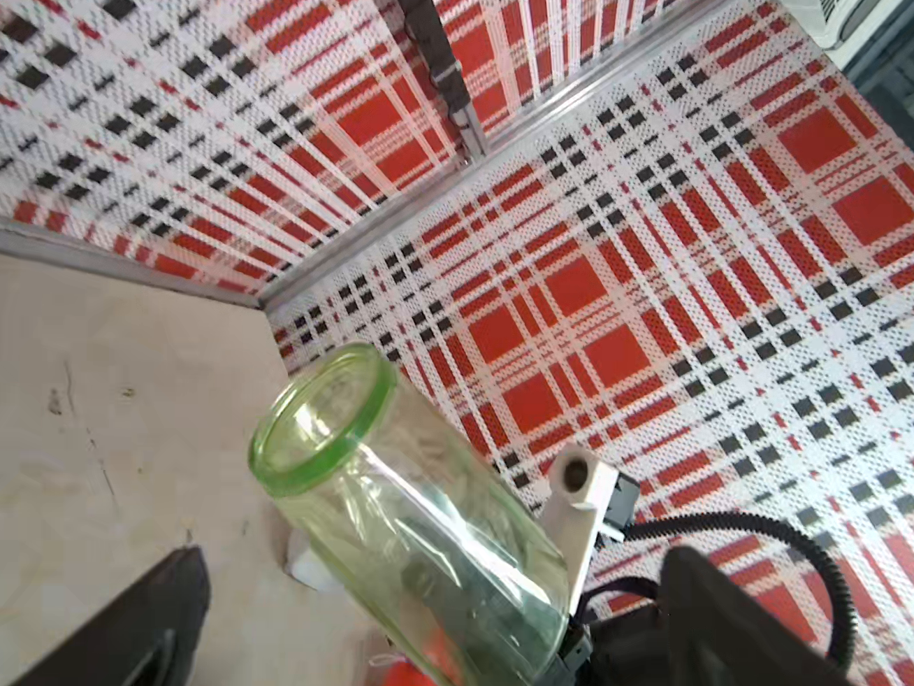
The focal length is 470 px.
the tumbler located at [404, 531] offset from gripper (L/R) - left: 0.008 m
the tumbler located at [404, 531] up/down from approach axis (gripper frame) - down: 0.043 m
